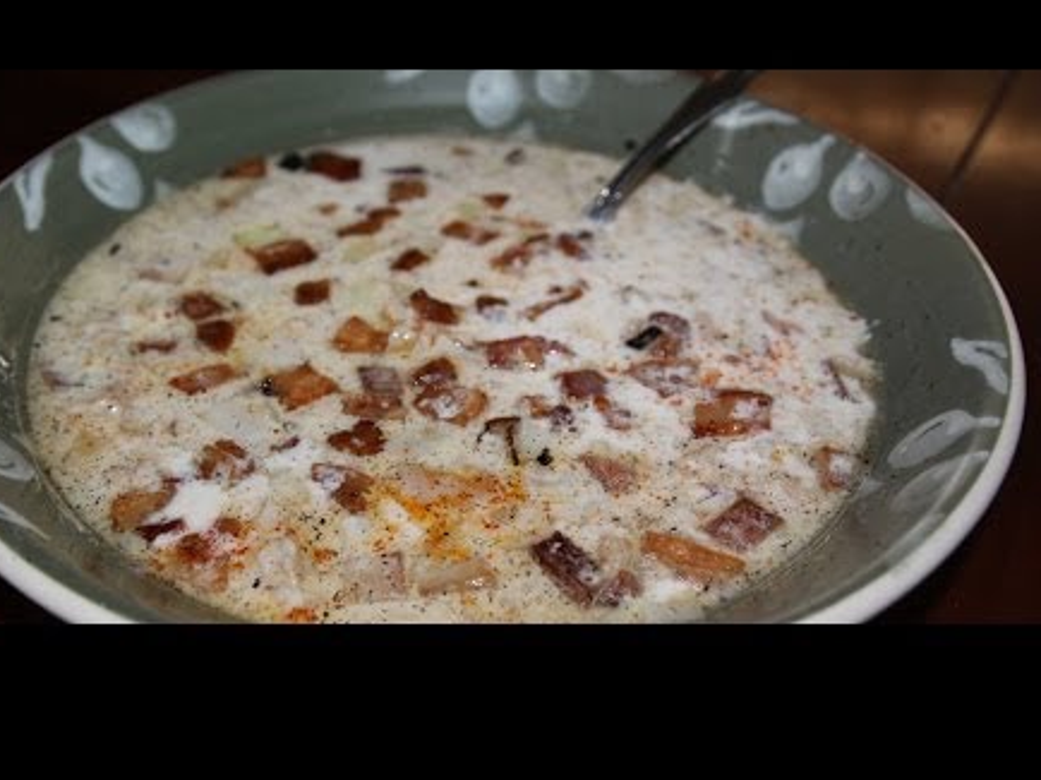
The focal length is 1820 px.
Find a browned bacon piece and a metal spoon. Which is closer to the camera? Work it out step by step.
Browned bacon piece: at (692, 558), depth ≈ 30.9 cm
Metal spoon: at (670, 138), depth ≈ 40.5 cm
Depths: 30.9 < 40.5
Closer: browned bacon piece
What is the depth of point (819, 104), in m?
0.46
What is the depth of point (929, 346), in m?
0.34
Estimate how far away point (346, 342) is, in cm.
35.5
